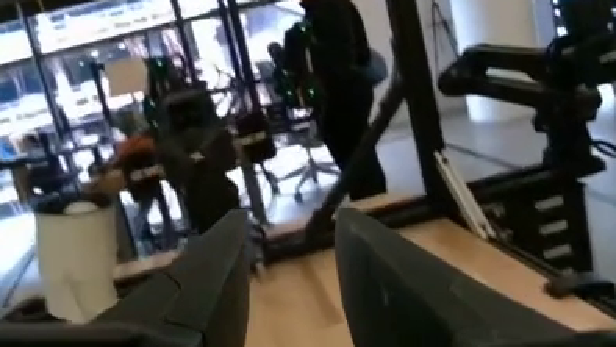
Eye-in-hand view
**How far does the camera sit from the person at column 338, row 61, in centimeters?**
About 258.0 centimeters

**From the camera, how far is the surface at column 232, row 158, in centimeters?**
About 60.8 centimeters

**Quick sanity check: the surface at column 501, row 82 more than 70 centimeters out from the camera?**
Yes

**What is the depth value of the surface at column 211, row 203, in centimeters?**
About 75.7 centimeters

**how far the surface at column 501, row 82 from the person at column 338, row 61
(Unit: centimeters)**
About 166.9 centimeters

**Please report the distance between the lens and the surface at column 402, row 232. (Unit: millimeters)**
About 844 millimeters

